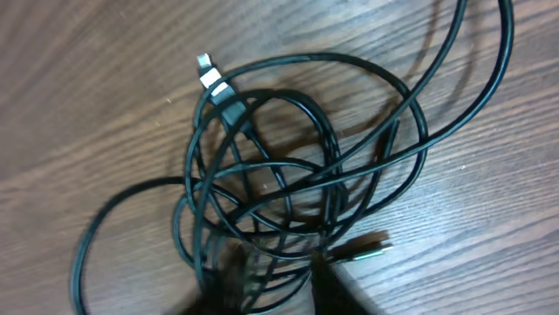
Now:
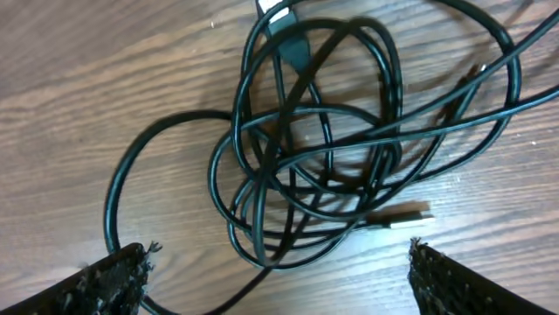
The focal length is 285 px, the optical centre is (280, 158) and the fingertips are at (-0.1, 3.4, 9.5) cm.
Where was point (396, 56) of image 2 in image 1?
[321, 110]
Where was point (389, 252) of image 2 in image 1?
[362, 283]
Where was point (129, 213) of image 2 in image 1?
[116, 274]
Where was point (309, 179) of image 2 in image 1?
[269, 224]
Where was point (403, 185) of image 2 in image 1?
[354, 221]
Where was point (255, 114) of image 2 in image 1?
[213, 172]
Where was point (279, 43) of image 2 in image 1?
[220, 112]
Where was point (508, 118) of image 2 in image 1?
[425, 152]
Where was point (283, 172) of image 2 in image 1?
[245, 220]
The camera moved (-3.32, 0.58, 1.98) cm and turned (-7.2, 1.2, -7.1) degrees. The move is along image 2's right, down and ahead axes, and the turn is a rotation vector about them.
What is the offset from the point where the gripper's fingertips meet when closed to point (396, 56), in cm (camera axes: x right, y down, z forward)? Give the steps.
Match in image 1: (321, 110)
Lens distortion: small
Corrected for the turn = (321, 110) rotated by (7.2, -1.2, 7.1) degrees = (324, 78)
Shift in x = 324 − 396 = -72 px
Pixels from centre = 324 − 280 = 44 px
Depth = (focal length × move right − pixels from centre × move ahead) / shift = (285 × (-3.32) − 44 × 1.98) / (-72) = (-946.2 − 87.12) / (-72) = -1033.32 / (-72) = 14.4 cm
Right of the camera = (x − centre x) × depth / focal length = (396 − 280) × 14.4 / 285 = 5.9 cm
Down from the camera = (y − centre y) × depth / focal length = (56 − 158) × 14.4 / 285 = -5.2 cm
From the fingertips = (right, down, depth) − fingertips = (5.9, -5.2, 14.4) − (-0.1, 3.4, 9.5) = (6.0, -8.6, 4.9) cm
Would closing now pinch that exact spot? no
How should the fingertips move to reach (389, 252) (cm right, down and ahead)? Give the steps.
Match in image 1: (362, 283)
Lens distortion: small
Corrected for the turn = (362, 283) rotated by (7.2, -1.2, 7.1) degrees = (339, 250)
Shift in x = 339 − 389 = -50 px
Pixels from centre = 339 − 280 = 59 px
Depth = (focal length × move right − pixels from centre × move ahead) / shift = (285 × (-3.32) − 59 × 1.98) / (-50) = (-946.2 − 116.82) / (-50) = -1063.02 / (-50) = 21.3 cm
Right of the camera = (x − centre x) × depth / focal length = (389 − 280) × 21.3 / 285 = 8.1 cm
Down from the camera = (y − centre y) × depth / focal length = (252 − 158) × 21.3 / 285 = 7.0 cm
From the fingertips = (right, down, depth) − fingertips = (8.1, 7.0, 21.3) − (-0.1, 3.4, 9.5) = (8.2, 3.6, 11.8) cm
Would closing now pinch that exact spot? no
